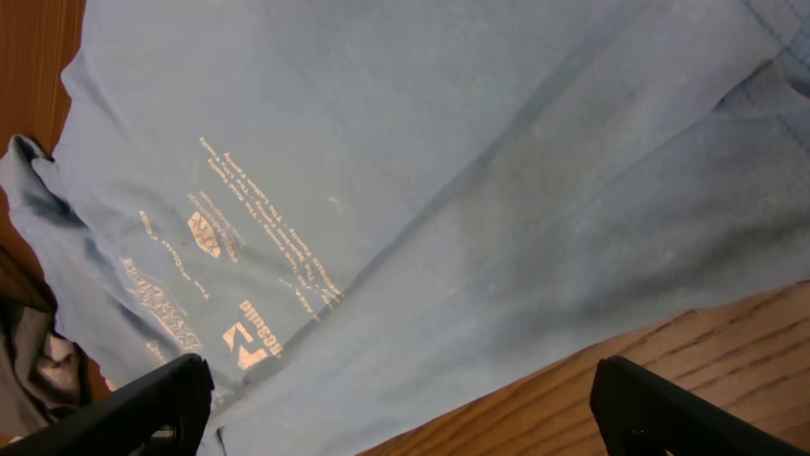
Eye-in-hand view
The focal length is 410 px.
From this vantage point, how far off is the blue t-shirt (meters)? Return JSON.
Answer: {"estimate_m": 0.235}
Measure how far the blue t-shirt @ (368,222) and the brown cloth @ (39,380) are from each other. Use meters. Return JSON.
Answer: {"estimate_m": 0.577}
